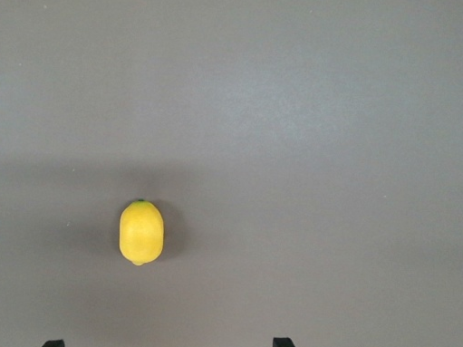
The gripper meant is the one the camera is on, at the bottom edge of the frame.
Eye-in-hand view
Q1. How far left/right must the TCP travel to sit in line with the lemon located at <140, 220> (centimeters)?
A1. 5.3 left

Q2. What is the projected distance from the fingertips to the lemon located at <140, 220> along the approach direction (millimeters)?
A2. 294

